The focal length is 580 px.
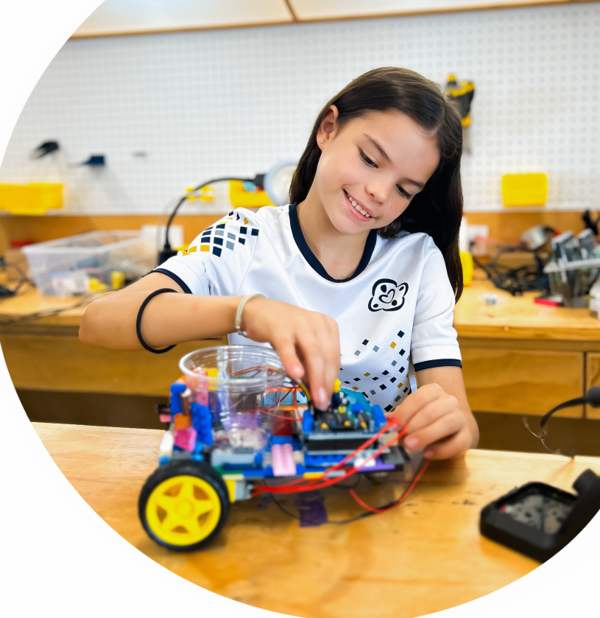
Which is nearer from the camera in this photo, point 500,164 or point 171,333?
point 171,333

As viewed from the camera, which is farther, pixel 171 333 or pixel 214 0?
pixel 214 0

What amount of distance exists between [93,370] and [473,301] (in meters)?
1.20

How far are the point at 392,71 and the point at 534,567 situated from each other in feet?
2.37

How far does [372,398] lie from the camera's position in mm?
997

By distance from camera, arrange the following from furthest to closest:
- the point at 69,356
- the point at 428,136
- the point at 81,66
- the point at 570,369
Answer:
the point at 81,66
the point at 69,356
the point at 570,369
the point at 428,136

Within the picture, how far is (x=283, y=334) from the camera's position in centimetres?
60

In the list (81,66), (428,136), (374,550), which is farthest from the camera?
(81,66)

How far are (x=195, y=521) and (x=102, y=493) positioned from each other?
0.14 m

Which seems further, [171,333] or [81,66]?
[81,66]

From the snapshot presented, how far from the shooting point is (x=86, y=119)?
2.23 metres

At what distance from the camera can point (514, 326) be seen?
1508 millimetres

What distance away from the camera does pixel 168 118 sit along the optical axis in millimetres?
2168

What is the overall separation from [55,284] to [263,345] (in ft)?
4.47

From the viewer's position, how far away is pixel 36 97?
2.23m

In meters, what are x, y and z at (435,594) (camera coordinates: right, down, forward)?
(0.12, 0.24, 0.50)

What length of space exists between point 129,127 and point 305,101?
0.68 m

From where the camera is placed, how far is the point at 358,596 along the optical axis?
0.50 meters

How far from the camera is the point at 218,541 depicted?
540mm

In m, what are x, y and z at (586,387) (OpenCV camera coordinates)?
(0.76, 0.21, 1.54)

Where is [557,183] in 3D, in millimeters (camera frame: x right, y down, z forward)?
(872, -426, 1964)

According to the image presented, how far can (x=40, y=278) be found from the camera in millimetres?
1993

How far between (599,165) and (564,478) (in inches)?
64.4
